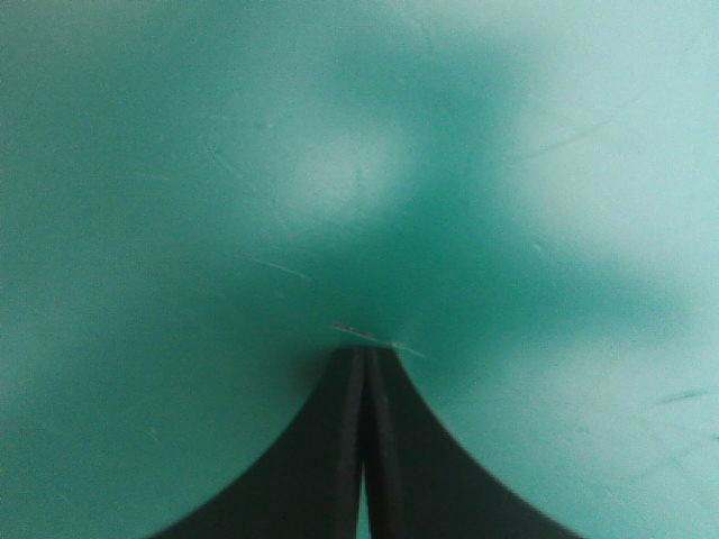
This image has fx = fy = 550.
Question: What depth would a depth sensor at the camera report for the surface at <69, 256>, in metres?
Answer: Maybe 0.117 m.

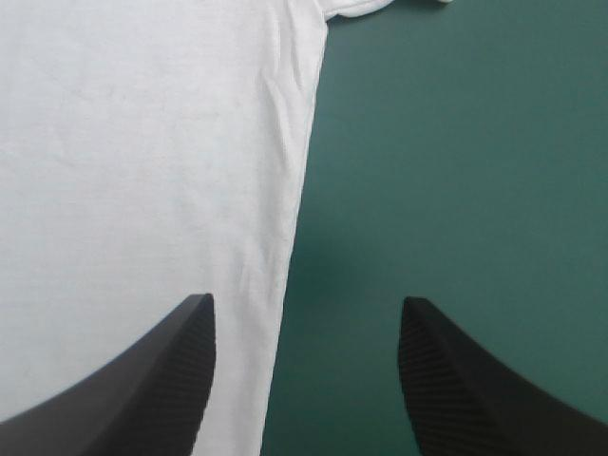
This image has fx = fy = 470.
Question: What depth would a depth sensor at the camera report for the surface at <60, 344>, in metres?
Answer: Maybe 0.209 m.

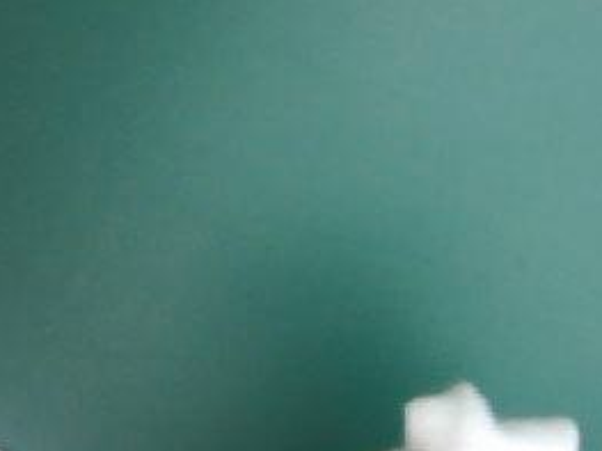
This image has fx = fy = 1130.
Question: What depth would a depth sensor at the camera report for the surface at <248, 227>, in metres?
Answer: Maybe 0.197 m.

